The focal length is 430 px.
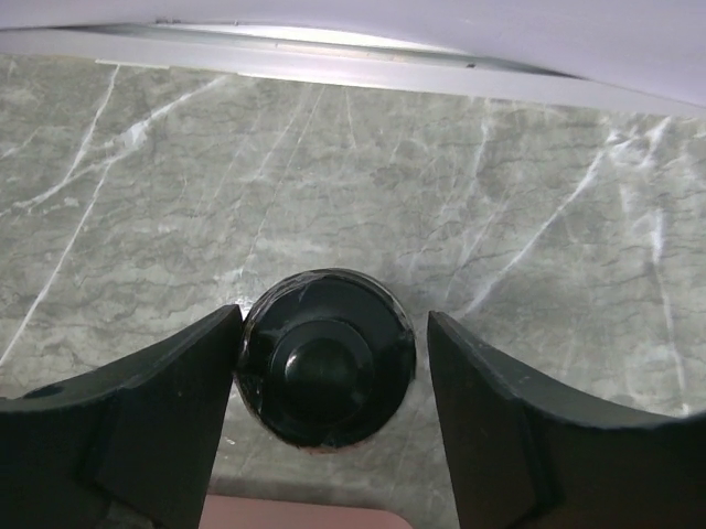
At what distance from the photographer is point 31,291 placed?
0.246 metres

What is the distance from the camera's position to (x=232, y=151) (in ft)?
0.832

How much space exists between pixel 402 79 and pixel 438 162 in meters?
0.056

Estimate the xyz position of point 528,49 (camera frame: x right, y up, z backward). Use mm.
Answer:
(99, 121, -238)

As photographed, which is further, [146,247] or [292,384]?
[146,247]

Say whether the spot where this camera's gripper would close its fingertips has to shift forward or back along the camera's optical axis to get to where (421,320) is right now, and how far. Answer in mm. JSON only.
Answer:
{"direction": "forward", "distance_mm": 92}

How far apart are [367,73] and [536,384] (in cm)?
22.6

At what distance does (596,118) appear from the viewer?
253mm

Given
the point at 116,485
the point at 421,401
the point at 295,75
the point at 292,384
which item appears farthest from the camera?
the point at 295,75

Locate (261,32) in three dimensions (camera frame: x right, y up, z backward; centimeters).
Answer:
(-5.5, 14.4, -26.3)

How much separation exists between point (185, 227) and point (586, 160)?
236mm

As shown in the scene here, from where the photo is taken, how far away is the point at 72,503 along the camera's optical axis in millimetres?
64

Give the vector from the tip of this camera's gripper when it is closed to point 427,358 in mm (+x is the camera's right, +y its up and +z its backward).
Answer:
(48, -33, -89)

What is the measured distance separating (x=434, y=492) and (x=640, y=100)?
10.07 inches

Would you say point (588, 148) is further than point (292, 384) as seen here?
Yes

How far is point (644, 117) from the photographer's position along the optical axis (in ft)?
0.829

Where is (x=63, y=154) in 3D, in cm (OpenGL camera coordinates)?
(-17.2, 6.7, -25.5)

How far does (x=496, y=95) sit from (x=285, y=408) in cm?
22.0

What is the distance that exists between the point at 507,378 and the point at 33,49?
1.089 ft

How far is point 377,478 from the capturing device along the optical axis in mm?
232

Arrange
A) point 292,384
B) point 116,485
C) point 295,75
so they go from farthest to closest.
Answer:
1. point 295,75
2. point 292,384
3. point 116,485

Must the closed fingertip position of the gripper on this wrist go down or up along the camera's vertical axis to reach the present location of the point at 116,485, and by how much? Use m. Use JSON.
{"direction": "down", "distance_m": 0.019}

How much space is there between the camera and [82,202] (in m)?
0.252

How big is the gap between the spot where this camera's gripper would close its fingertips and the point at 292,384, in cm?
3.0

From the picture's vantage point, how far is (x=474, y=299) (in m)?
0.242

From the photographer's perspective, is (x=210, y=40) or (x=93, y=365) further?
(x=210, y=40)

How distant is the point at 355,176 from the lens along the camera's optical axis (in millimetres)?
251
